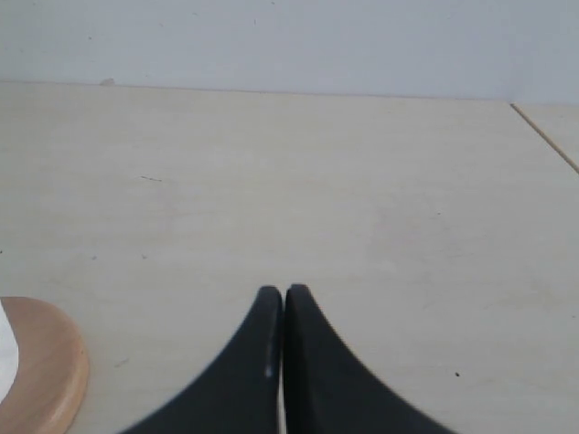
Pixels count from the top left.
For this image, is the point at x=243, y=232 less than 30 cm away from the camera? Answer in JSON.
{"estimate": false}
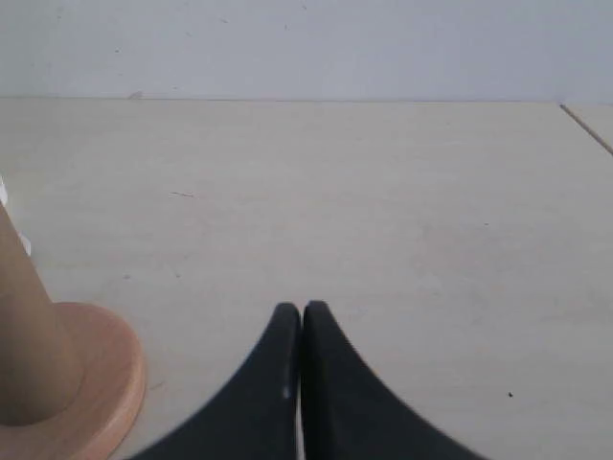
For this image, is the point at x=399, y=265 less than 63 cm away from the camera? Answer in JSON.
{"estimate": true}
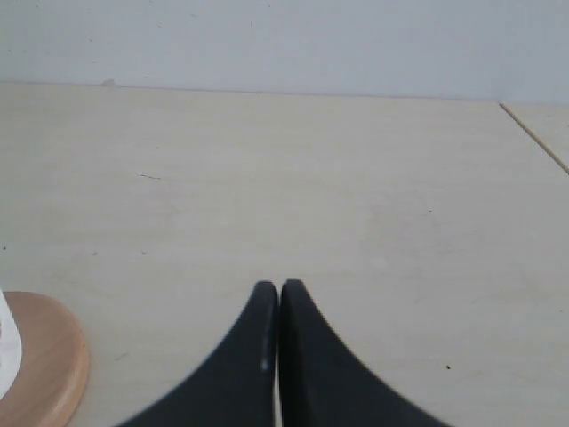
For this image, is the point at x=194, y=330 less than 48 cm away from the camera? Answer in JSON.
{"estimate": true}
